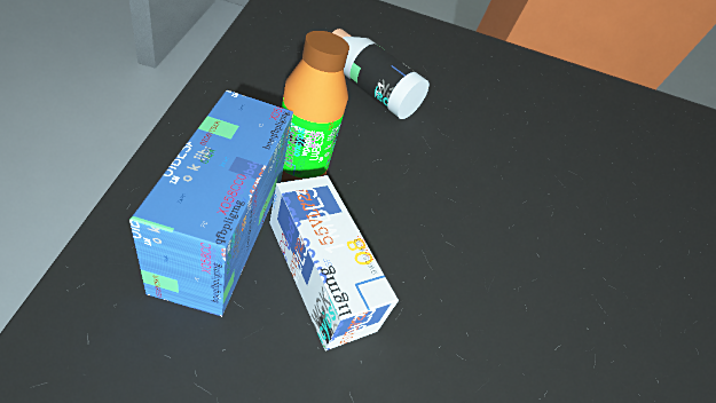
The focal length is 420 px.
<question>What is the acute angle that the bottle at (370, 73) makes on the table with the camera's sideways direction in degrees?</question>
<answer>44</answer>
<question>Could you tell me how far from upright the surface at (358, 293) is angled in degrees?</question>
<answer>90</answer>
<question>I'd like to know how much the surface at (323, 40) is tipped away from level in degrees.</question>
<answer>0</answer>
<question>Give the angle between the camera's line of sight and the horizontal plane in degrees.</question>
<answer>45</answer>
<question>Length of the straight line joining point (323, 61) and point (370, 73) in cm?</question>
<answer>18</answer>
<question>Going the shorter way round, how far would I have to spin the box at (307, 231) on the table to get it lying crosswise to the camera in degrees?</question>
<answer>63</answer>
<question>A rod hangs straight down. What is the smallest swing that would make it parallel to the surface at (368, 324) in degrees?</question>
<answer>0</answer>
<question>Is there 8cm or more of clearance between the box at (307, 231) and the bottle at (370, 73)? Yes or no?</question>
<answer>Yes</answer>
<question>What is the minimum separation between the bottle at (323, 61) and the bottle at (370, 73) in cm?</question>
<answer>11</answer>
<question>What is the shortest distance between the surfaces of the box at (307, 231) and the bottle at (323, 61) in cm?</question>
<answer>3</answer>
